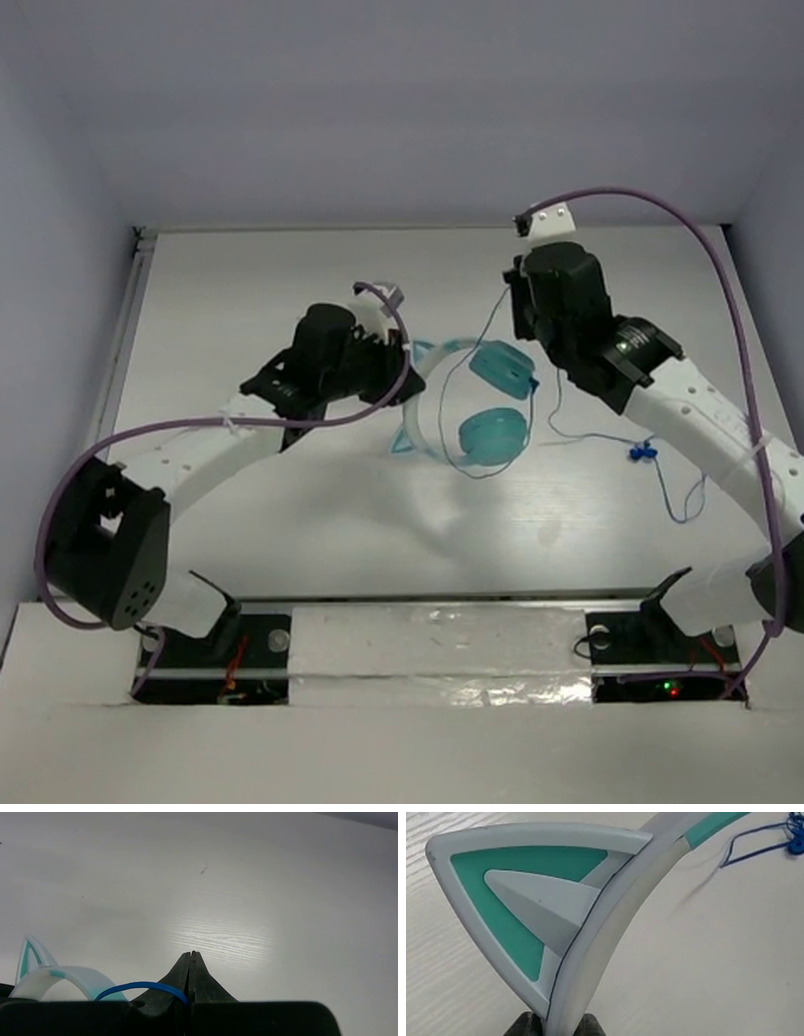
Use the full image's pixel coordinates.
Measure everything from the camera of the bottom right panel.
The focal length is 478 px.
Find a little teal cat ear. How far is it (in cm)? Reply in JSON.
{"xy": [515, 900], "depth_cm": 11.3}
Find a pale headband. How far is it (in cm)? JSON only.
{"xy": [613, 913], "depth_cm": 11.3}
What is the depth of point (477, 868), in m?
0.11
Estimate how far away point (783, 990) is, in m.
0.41
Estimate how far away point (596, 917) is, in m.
0.11
